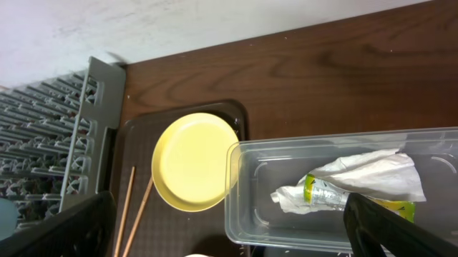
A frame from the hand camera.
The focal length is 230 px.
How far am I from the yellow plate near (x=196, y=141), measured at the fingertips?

Distance is 37.5 cm.

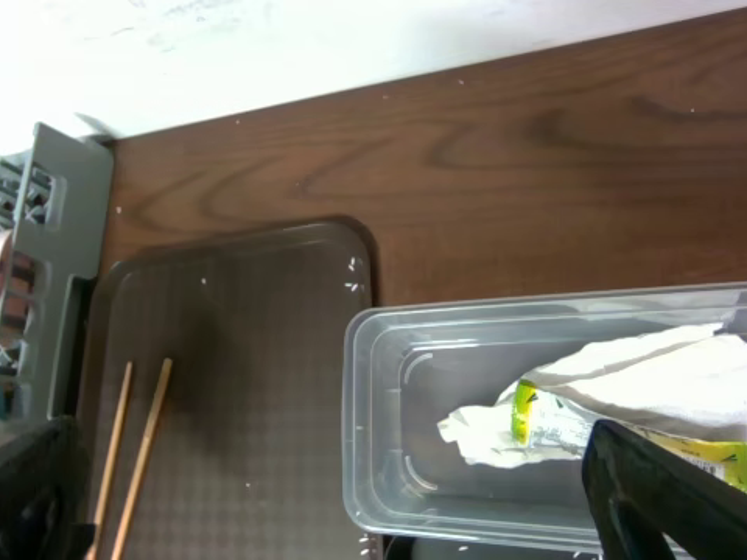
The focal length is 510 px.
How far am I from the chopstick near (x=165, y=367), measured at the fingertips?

Distance is 41.9 cm.

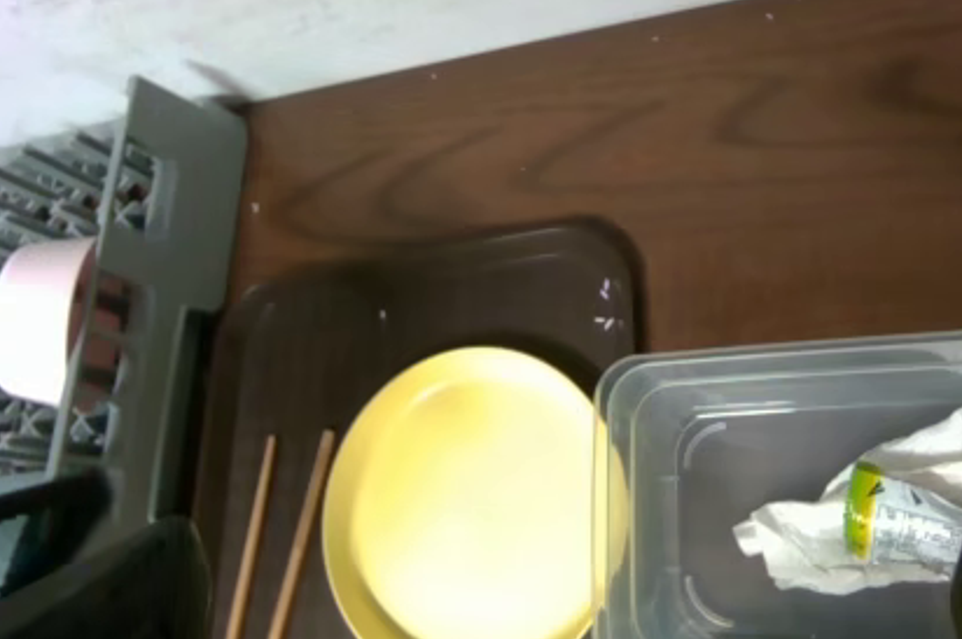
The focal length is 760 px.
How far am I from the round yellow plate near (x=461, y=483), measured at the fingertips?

Distance is 36.0 cm.

